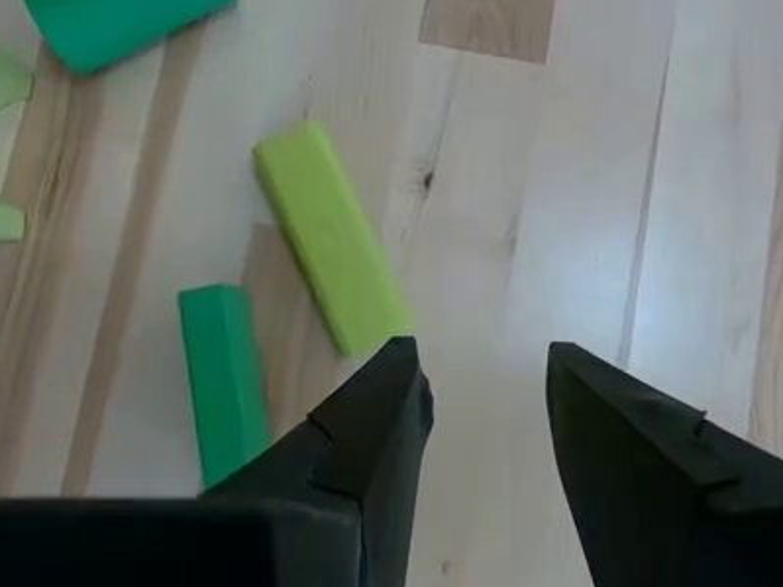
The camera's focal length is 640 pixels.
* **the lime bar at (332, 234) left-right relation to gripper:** left
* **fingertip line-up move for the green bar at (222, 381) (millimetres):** left 69, down 41
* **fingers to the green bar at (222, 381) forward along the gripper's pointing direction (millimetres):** 62
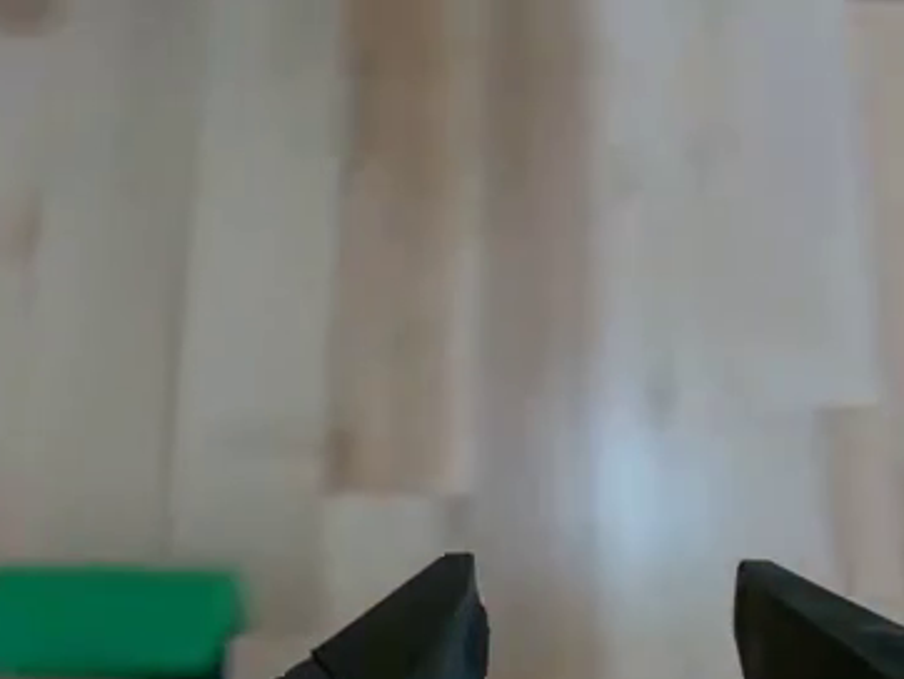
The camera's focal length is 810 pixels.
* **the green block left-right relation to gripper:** left
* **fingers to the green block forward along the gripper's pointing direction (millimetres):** 78
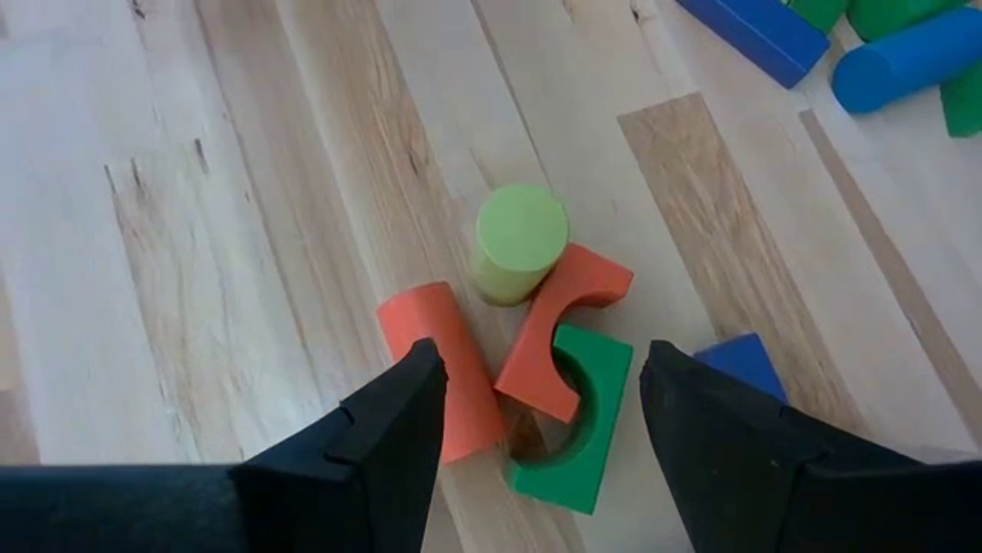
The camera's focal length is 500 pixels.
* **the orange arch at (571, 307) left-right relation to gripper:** right
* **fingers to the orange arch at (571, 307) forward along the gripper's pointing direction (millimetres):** 79
